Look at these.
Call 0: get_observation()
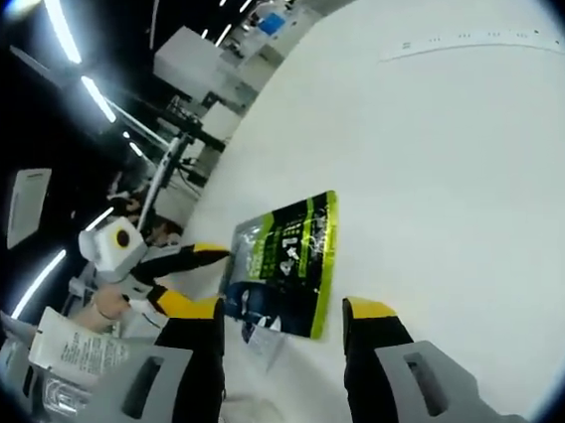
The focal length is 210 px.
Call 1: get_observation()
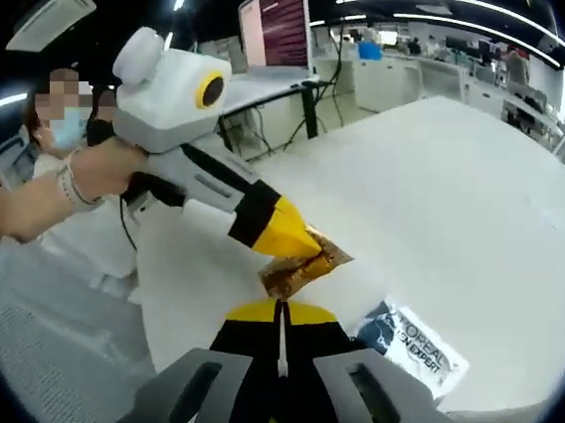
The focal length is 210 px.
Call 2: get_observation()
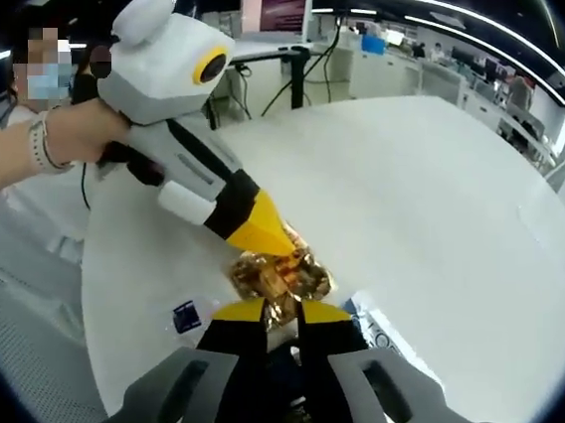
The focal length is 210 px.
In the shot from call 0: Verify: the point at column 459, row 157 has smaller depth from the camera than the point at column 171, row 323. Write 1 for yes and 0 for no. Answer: 0
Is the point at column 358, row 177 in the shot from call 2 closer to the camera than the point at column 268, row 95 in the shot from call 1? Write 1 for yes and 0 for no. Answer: 1
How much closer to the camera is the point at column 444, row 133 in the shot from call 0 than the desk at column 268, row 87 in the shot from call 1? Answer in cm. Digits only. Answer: 22.7
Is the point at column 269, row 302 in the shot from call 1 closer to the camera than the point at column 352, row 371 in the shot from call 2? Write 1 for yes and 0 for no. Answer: 0
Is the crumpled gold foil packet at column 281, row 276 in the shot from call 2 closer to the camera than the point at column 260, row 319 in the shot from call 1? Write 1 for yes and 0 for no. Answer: 0
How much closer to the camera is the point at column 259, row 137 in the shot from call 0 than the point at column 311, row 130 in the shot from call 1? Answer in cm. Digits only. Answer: 20.7
